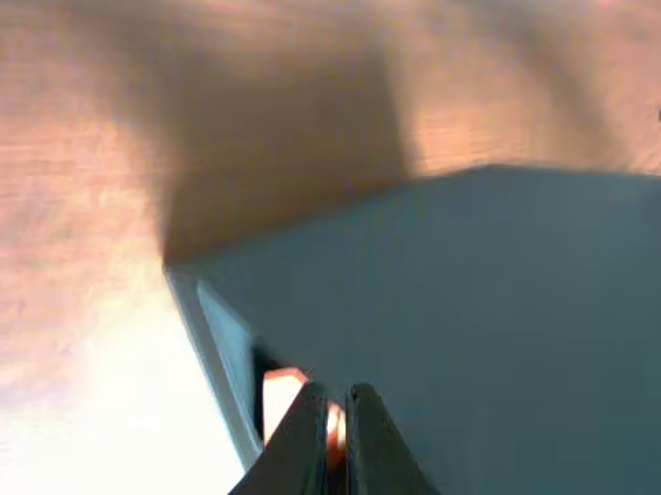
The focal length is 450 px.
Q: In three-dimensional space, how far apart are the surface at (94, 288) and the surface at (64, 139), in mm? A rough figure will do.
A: Around 85 mm
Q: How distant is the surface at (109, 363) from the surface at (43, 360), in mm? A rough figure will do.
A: Around 33 mm
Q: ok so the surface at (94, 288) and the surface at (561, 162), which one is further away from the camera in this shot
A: The surface at (561, 162)
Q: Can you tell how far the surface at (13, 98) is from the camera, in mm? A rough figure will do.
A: Around 240 mm
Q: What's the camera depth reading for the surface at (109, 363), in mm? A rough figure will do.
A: Around 260 mm
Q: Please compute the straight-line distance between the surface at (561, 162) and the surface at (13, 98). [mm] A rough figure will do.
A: Around 478 mm
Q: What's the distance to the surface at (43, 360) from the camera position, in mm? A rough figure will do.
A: Around 245 mm
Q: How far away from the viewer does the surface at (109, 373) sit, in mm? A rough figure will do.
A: Around 260 mm
